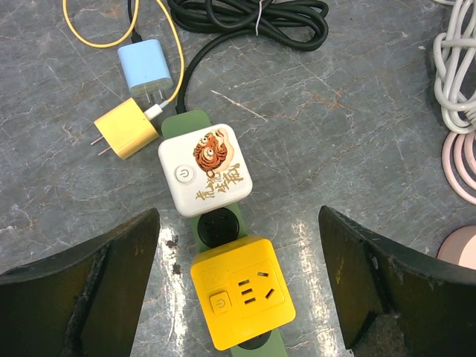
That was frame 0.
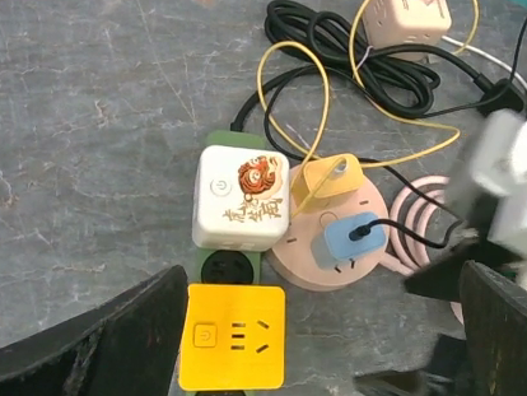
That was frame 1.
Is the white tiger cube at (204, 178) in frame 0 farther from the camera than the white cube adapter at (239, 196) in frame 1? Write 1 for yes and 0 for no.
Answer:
0
